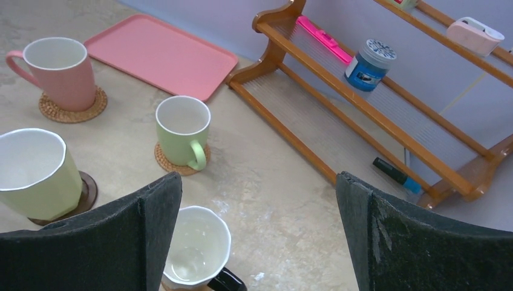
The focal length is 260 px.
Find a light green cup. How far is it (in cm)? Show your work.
Pixel: (182, 114)
Edge pixels: (178, 165), (185, 96)
Size in the image = sqrt((185 - 178)**2 + (165 - 96)**2) = 69 px
Actual size ~ 11.6 cm
Depth = focal length * actual size / size in the image = 260 * 11.6 / 69 = 43.7 cm
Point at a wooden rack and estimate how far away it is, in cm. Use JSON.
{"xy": [467, 180], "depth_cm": 41.0}
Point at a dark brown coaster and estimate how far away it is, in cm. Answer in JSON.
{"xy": [89, 188], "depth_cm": 39.8}
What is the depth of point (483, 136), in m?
0.50
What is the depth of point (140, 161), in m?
0.45
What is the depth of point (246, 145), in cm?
53.3
